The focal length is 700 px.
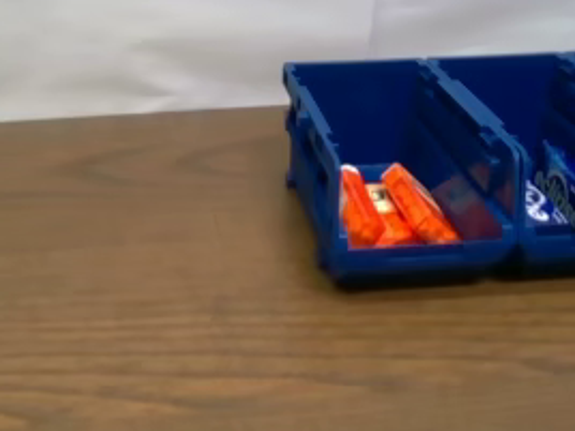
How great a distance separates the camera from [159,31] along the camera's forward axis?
56.9cm

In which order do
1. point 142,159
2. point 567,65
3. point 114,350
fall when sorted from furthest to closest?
point 142,159 > point 567,65 > point 114,350

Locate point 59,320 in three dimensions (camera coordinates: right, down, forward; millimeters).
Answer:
(-125, 58, 367)

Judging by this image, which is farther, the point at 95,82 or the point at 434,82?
the point at 95,82

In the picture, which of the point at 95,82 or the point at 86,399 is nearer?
the point at 86,399

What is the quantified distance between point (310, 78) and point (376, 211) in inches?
4.74

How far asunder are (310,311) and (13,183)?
25.0cm

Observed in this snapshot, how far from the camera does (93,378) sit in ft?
1.09

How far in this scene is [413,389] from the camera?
0.34 m

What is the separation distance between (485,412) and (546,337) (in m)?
0.07

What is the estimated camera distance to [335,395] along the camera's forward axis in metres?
0.33

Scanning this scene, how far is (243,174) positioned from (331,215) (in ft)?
0.49

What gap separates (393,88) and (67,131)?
0.27 m

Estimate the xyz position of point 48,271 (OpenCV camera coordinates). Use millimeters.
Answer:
(-144, 34, 403)

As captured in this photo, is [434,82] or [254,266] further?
[434,82]

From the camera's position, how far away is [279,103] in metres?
0.63

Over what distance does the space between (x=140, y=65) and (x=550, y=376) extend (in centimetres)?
39.6

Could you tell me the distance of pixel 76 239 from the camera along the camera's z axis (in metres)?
0.43

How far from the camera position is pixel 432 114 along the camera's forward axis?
464mm

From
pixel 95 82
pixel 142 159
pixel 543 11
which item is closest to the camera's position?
pixel 142 159

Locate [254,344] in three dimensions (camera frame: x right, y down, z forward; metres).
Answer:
(-0.018, 0.067, 0.360)

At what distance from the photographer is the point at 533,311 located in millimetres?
395

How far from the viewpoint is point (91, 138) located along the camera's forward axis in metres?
0.56
